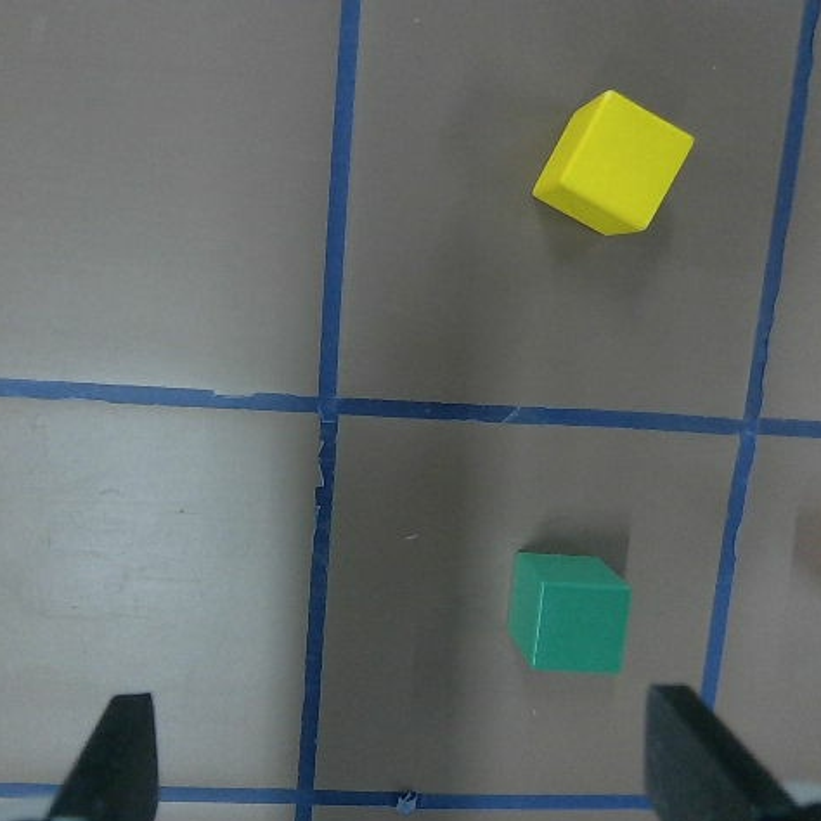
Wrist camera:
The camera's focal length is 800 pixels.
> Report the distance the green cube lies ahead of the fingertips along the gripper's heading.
Around 253 millimeters forward.
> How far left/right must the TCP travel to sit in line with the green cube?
Estimate: 108 millimeters to the right.
